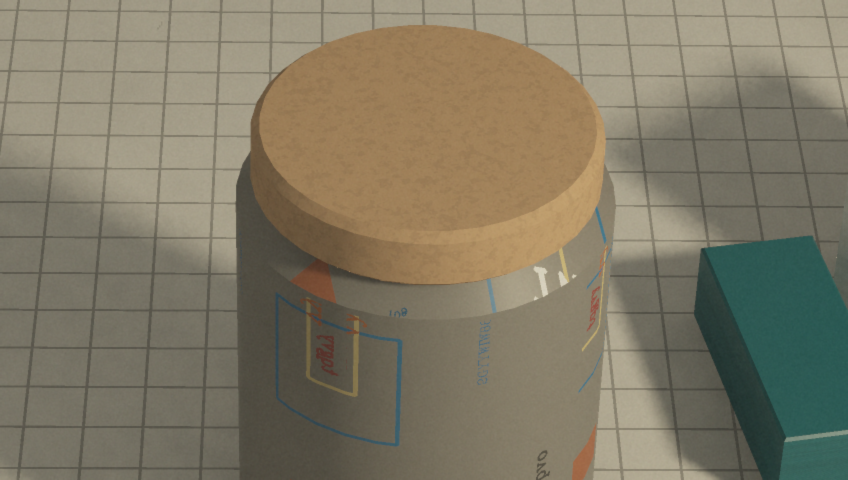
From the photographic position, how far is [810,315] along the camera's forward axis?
798 millimetres

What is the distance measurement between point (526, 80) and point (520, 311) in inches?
2.28

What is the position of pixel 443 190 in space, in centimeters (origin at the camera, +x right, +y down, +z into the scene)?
(0.4, -1.1, 68.0)

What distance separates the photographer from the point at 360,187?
68.0 centimetres

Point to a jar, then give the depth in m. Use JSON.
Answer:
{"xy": [422, 264], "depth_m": 0.673}

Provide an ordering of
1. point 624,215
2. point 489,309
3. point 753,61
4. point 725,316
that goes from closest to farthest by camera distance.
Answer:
point 489,309
point 725,316
point 624,215
point 753,61

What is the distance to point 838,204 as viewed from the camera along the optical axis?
0.870 metres

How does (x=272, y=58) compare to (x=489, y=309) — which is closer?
(x=489, y=309)

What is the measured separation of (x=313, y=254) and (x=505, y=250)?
0.042m

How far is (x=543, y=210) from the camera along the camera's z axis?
26.65 inches

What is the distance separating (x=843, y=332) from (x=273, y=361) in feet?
0.533

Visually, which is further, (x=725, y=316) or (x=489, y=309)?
(x=725, y=316)

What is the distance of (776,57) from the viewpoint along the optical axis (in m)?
0.922

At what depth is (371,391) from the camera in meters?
0.693

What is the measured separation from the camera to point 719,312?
2.647 feet

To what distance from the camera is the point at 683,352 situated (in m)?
0.822

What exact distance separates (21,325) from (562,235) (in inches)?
7.62

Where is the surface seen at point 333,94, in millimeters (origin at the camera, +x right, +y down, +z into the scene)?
(-20, -32, 705)
